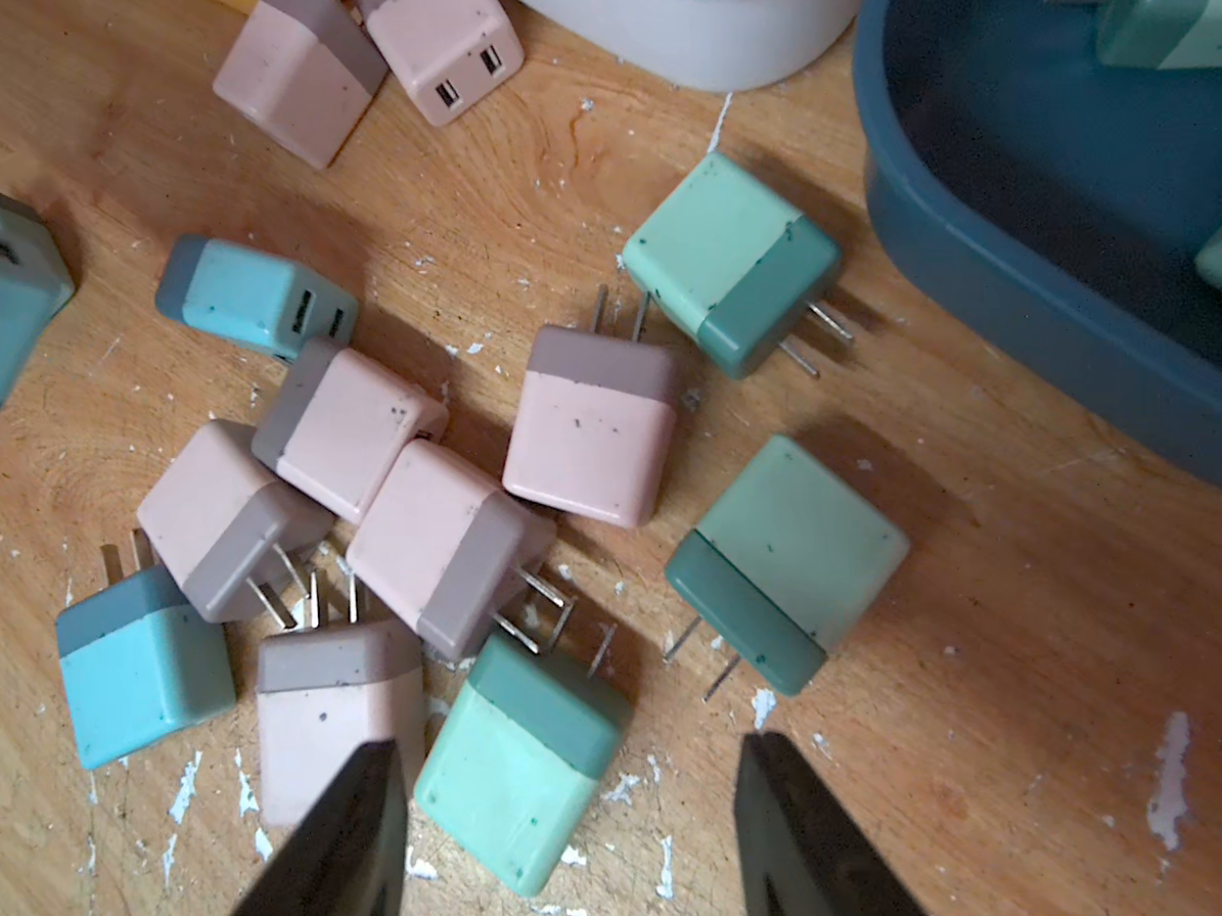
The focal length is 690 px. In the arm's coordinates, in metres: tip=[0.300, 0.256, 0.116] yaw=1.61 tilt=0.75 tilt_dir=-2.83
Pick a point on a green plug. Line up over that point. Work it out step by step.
Green plug: at (512, 773)
Spot straight below the gripper: (665, 672)
Error right in the image ≈ -0.035 m
Error up in the image ≈ -0.020 m
Image right, in the arm's axes = (cos(yaw), sin(yaw)) = (cos(1.61), sin(1.61)) = (-0.039, 0.999)
Image up, in the arm's axes = (-sin(yaw), cos(yaw)) = (-0.999, -0.039)
Move = error right × image right + error up × image up = -0.035 × (-0.039, 0.999) + (-0.020) × (-0.999, -0.039) = (0.021, -0.034) m
Target = tip + move = (0.300, 0.256) + (0.021, -0.034) = (0.321, 0.222) m
Distance to move = √(0.021² + (-0.034)²) = 0.040 m
Lined up before moving (within 0.02 m)? 0.040 ≥ 0.02, so no
